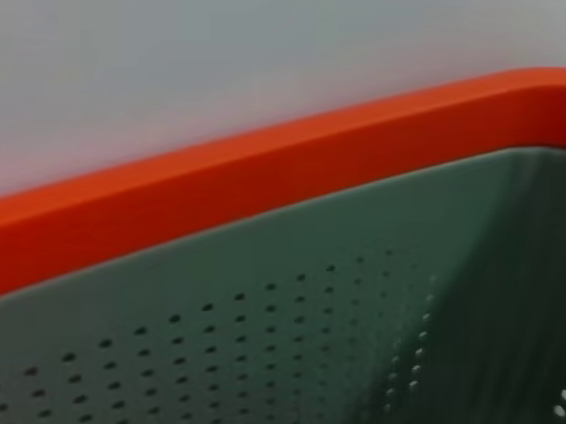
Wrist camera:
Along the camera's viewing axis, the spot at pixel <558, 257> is 27.5 cm out.
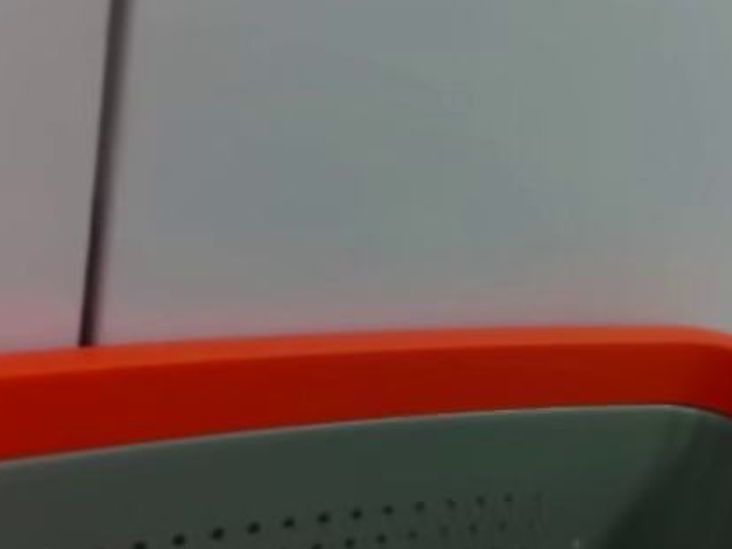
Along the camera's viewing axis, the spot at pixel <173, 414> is 26.4 cm out.
